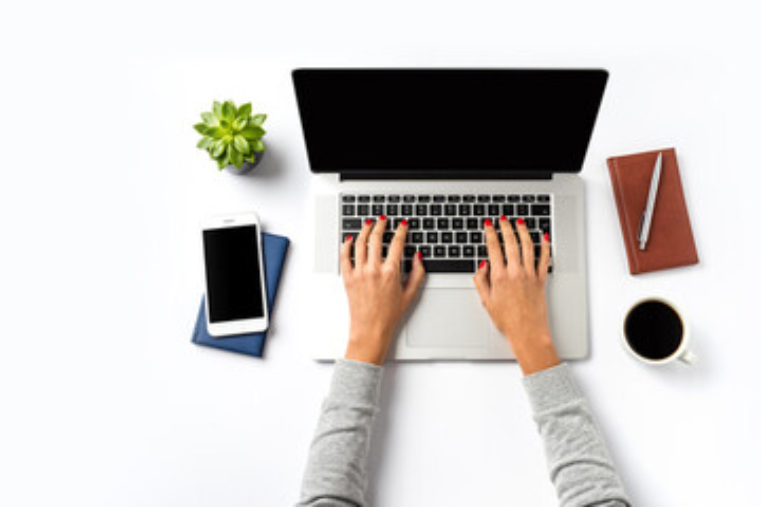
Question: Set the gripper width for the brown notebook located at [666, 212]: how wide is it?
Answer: 9.1 cm

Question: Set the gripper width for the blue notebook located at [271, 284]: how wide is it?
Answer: 9.8 cm

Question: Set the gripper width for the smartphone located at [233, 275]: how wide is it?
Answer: 7.4 cm

